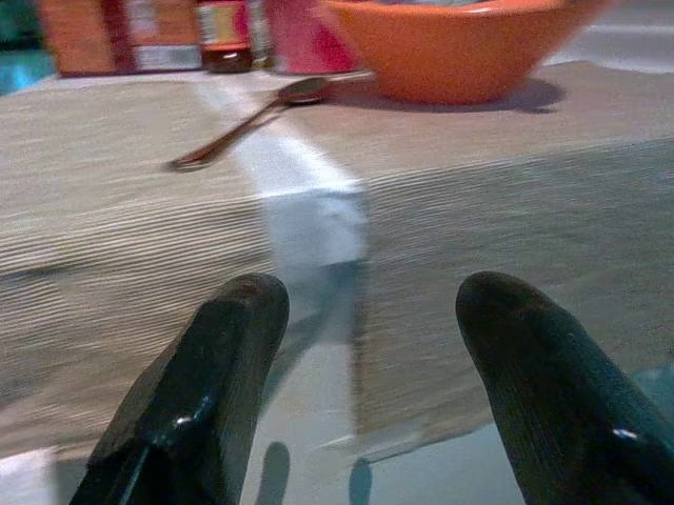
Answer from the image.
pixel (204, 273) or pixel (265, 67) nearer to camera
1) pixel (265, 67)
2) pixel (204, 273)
2
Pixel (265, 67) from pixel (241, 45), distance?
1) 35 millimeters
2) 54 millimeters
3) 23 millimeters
1
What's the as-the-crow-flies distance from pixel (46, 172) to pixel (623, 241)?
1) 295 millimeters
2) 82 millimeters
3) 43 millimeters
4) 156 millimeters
1
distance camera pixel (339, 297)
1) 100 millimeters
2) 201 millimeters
2
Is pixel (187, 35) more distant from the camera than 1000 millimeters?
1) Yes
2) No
2
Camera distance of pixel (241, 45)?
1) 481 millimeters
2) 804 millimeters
1
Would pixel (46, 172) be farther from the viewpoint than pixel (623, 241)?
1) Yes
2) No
2
